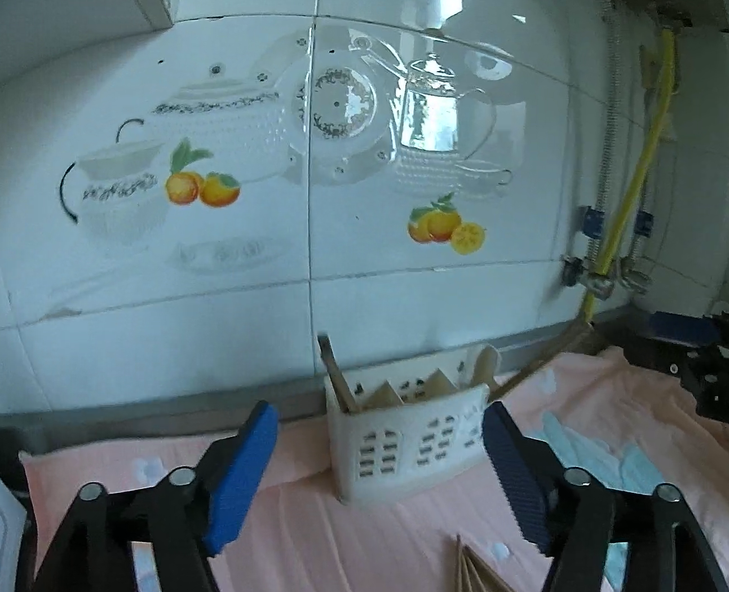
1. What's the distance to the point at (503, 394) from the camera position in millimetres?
346 mm
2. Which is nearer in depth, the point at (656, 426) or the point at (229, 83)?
the point at (229, 83)
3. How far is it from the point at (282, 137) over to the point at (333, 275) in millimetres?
139 mm
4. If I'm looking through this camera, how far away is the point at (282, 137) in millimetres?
267 mm
